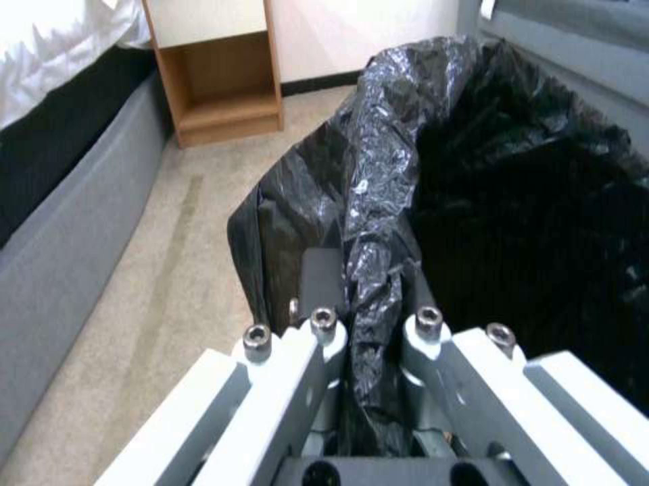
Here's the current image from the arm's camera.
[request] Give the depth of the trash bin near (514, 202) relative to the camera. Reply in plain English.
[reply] I'd estimate 7.7 in.
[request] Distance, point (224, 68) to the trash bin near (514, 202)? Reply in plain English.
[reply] I'd say 57.4 in.
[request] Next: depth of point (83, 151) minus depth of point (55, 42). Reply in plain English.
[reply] 5.4 in farther.
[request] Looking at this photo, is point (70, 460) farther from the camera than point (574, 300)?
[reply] yes
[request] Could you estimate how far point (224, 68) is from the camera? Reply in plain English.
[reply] Looks like 56.3 in.
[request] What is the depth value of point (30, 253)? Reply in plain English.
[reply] About 22.8 in from the camera.
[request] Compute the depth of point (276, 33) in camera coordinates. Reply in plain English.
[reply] Around 55.5 in.
